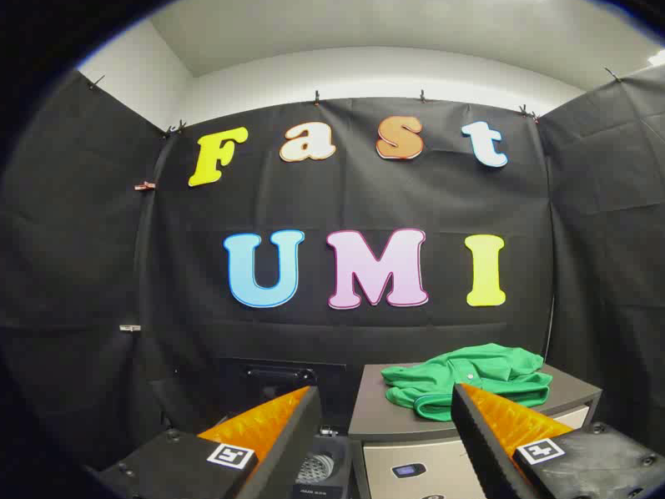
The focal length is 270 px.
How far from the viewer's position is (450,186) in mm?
956

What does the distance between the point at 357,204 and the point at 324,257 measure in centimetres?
25.5

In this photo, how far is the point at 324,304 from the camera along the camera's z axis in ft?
3.100

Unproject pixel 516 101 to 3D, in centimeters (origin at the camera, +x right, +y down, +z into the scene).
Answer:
(88.3, -94.7, 99.0)

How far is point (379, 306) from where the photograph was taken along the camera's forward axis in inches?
36.06

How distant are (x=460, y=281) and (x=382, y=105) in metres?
0.946

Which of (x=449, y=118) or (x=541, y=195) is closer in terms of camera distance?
(x=541, y=195)

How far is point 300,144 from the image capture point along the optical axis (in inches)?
43.32

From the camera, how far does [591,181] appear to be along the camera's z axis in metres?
0.657

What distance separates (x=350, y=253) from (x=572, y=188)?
956mm

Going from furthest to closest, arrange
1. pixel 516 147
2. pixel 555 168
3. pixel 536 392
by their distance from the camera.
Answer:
pixel 516 147
pixel 555 168
pixel 536 392

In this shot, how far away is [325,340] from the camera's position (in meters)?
0.915

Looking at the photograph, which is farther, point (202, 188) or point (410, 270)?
point (202, 188)

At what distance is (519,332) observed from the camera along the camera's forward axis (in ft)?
2.646

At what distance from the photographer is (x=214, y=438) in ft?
0.252

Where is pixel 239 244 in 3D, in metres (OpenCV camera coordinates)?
(-0.365, -0.027, 1.034)

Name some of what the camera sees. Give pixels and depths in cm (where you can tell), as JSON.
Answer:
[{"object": "green shirt", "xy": [468, 375], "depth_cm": 36.3}, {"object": "grey cabinet", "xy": [380, 419], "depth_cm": 32.5}, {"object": "black cloth wall", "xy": [663, 239]}, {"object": "small dark washing machine", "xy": [317, 473], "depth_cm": 45.4}, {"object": "dark panel", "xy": [279, 375], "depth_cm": 59.3}]

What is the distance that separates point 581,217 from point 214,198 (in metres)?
1.497
